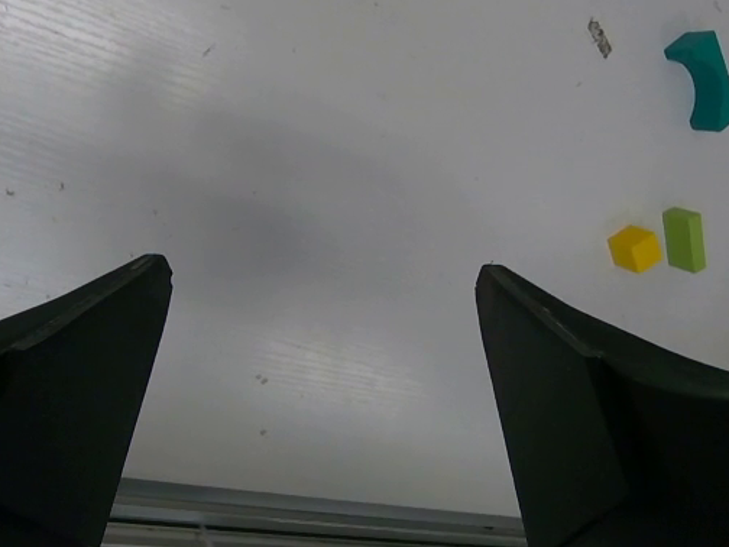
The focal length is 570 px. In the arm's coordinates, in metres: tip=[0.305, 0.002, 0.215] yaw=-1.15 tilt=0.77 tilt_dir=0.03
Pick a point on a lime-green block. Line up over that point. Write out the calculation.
Lime-green block: pixel (681, 223)
Where the gripper would land: (215, 174)
Gap right in the image ≈ 0.364 m
Gap up in the image ≈ -0.051 m
Image right, in the arm's axes = (cos(yaw), sin(yaw)) = (cos(-1.15), sin(-1.15)) = (0.408, -0.913)
Image up, in the arm's axes = (-sin(yaw), cos(yaw)) = (0.913, 0.408)
Move = gap right * image right + gap up * image up = 0.364 * (0.408, -0.913) + (-0.051) * (0.913, 0.408) = (0.102, -0.353) m
Goal = tip + move = (0.305, 0.002) + (0.102, -0.353) = (0.407, -0.351) m
Distance to move = sqrt(0.102^2 + (-0.353)^2) = 0.367 m
Lined up before moving (within 0.02 m)? 0.367 >= 0.02, so no
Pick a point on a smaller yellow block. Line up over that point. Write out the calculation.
Smaller yellow block: pixel (634, 245)
Where the gripper would land: (215, 174)
Gap right in the image ≈ 0.311 m
Gap up in the image ≈ -0.064 m
Image right, in the arm's axes = (cos(yaw), sin(yaw)) = (cos(-1.15), sin(-1.15)) = (0.408, -0.913)
Image up, in the arm's axes = (-sin(yaw), cos(yaw)) = (0.913, 0.408)
Move = gap right * image right + gap up * image up = 0.311 * (0.408, -0.913) + (-0.064) * (0.913, 0.408) = (0.068, -0.310) m
Goal = tip + move = (0.305, 0.002) + (0.068, -0.310) = (0.373, -0.308) m
Distance to move = sqrt(0.068^2 + (-0.310)^2) = 0.317 m
Lined up before moving (within 0.02 m)? 0.317 >= 0.02, so no
